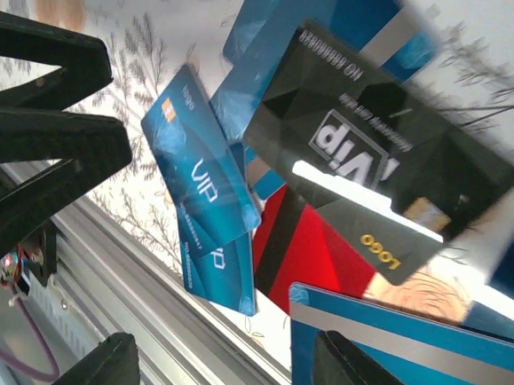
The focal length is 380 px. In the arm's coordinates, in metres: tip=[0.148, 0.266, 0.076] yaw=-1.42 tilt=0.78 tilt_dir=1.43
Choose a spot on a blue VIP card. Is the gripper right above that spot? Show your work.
Blue VIP card: at (217, 212)
Where the gripper would land: (358, 273)
Gap right in the picture ≈ -0.074 m
Gap up in the picture ≈ 0.013 m
Picture right, in the arm's axes = (cos(yaw), sin(yaw)) = (cos(-1.42), sin(-1.42)) = (0.150, -0.989)
Picture up, in the arm's axes = (-sin(yaw), cos(yaw)) = (0.989, 0.150)
Move = gap right × picture right + gap up × picture up = -0.074 × (0.150, -0.989) + 0.013 × (0.989, 0.150) = (0.002, 0.075) m
Goal = tip + move = (0.148, 0.266) + (0.002, 0.075) = (0.150, 0.341) m
Distance to move = √(0.002² + 0.075²) = 0.075 m
Lined up (within 0.02 m)? 0.075 ≥ 0.02, so no
